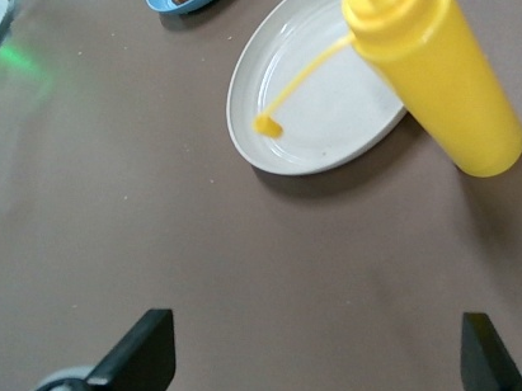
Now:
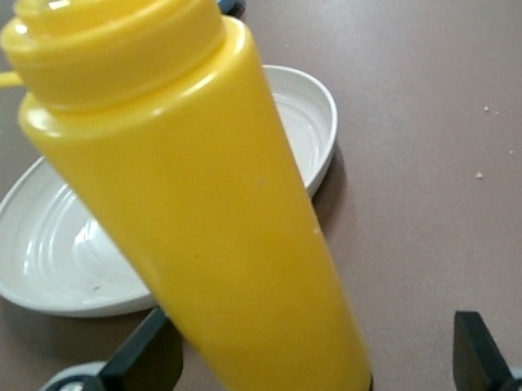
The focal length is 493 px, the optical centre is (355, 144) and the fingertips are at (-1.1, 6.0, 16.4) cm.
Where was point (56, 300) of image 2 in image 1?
[306, 166]
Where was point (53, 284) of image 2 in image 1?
[296, 159]
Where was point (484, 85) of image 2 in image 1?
out of view
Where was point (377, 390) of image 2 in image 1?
out of view
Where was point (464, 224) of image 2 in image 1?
out of view
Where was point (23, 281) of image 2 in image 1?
[277, 161]
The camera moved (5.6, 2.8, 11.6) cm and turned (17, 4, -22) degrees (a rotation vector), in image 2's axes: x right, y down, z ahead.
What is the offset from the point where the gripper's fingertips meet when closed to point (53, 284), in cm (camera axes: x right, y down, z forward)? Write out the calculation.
Match in image 1: (296, 159)
Lens distortion: small
Corrected for the turn = (296, 159) rotated by (-17, -4, 22) degrees = (227, 276)
Parallax in x = 227 − 53 = 174 px
Pixels from centre = 227 − 355 = -128 px
Depth = (focal length × move right − pixels from centre × move ahead) / parallax = (493 × 5.6 − (-128) × 11.6) / 174 = (2760.8 − (-1484.8)) / 174 = 4245.6 / 174 = 24.4 cm
Right of the camera ≈ -15.1 cm
Down from the camera ≈ 7.1 cm
Offset = (right, down, depth) − fingertips = (-15.1, 7.1, 24.4) − (-1.1, 6.0, 16.4) = (-14.0, 1.1, 8.0) cm
Between the fingers? no
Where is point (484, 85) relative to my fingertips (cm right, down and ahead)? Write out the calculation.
Match in image 1: out of view, so can't triangulate
Depth ≈ 31.0 cm
Right of the camera = (x − centre x) × depth / focal length = (484 − 355) × 31.0 / 493 = 8.1 cm
Down from the camera = (y − centre y) × depth / focal length = (85 − 144) × 31.0 / 493 = -3.7 cm
Offset = (right, down, depth) − fingertips = (8.1, -3.7, 31.0) − (-1.1, 6.0, 16.4) = (9.2, -9.7, 14.6) cm
Between the fingers? no
